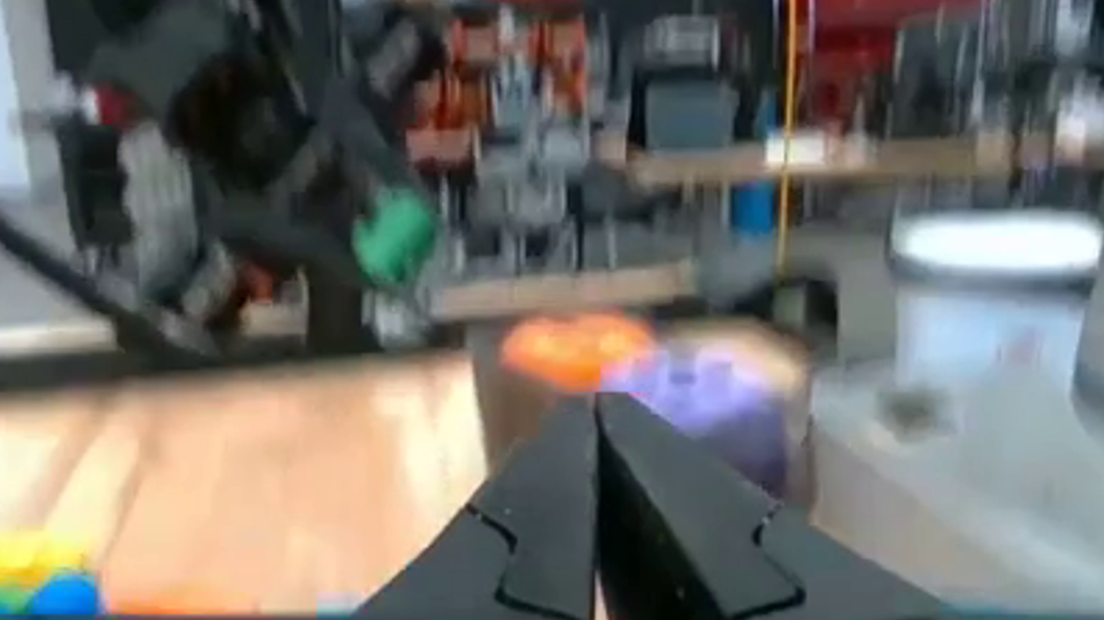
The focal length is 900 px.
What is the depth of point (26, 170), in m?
4.41
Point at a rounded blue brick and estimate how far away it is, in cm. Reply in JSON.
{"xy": [696, 385], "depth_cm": 46.0}
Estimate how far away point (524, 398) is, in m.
0.51
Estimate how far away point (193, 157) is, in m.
0.41
